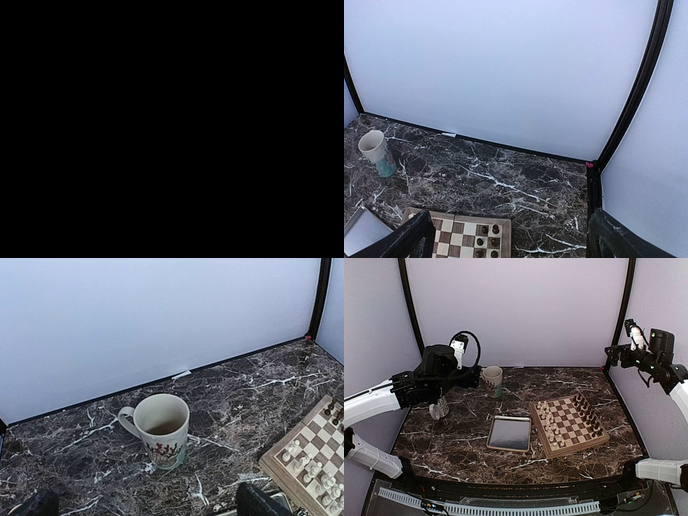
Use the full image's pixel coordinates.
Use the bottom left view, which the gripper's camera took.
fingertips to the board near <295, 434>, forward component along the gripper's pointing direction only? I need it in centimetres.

About 24.9 centimetres along the axis.

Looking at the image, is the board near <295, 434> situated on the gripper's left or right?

Looks like right.

